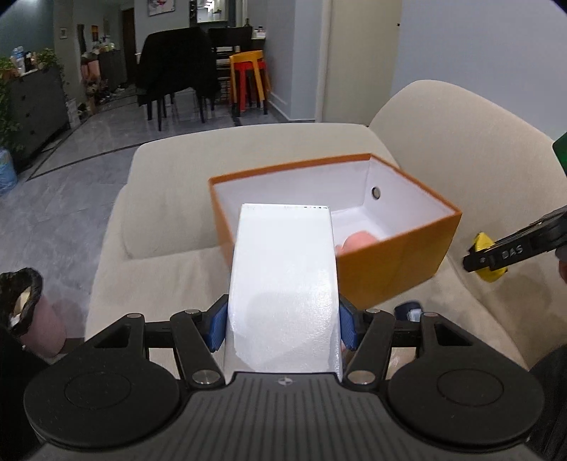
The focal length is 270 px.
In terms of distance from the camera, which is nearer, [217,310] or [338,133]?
[217,310]

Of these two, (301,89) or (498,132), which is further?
(301,89)

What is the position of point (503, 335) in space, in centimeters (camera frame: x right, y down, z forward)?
(33.7, 15.0, 28.7)

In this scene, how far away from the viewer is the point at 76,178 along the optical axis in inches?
52.25

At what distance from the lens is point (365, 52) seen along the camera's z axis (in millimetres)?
1519

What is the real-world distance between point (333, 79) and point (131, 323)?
1988 millimetres

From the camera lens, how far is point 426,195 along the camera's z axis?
1.119 feet

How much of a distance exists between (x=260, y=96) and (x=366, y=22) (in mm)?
1058

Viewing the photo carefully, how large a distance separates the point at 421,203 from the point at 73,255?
120.7 centimetres

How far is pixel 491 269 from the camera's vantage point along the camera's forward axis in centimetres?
17.7

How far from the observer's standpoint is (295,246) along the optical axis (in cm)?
14.2

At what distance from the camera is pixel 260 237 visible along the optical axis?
0.477 feet

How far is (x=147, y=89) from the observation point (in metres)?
1.539

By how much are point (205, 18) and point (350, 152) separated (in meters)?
4.576

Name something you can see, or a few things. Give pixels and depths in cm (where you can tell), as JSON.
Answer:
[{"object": "black bag", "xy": [24, 312]}, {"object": "open orange box", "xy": [397, 269], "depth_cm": 28.1}, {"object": "white flat box", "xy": [283, 280], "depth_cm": 13.1}]

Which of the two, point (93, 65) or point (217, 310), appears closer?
point (217, 310)

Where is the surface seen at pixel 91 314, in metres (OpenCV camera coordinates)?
(-0.291, 0.113, 0.307)

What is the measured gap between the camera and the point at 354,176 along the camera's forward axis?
0.442m
